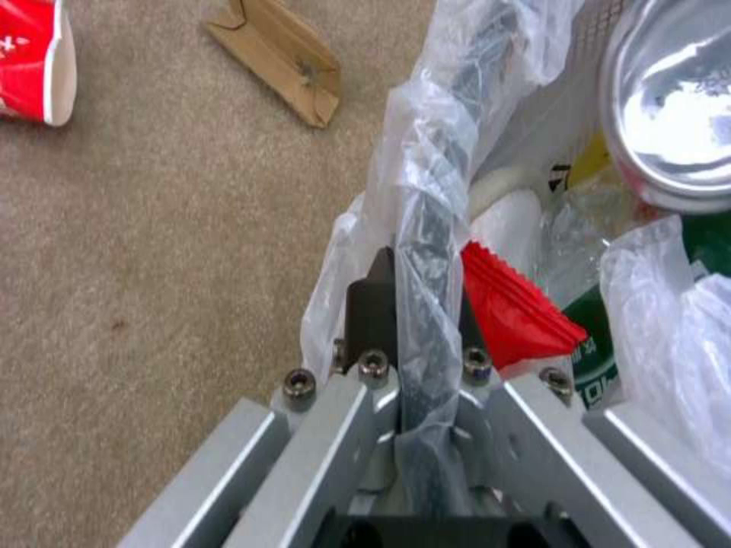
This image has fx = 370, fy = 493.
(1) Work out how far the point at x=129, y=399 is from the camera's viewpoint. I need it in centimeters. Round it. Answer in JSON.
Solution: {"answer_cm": 32}
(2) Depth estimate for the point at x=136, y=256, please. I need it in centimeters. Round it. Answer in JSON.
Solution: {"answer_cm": 37}
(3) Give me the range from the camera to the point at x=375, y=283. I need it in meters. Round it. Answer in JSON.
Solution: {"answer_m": 0.12}
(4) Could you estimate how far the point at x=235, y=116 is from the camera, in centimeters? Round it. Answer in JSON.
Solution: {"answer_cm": 45}
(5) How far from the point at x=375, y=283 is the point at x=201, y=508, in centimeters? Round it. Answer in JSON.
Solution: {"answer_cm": 7}
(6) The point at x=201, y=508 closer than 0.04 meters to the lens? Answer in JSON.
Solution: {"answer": false}
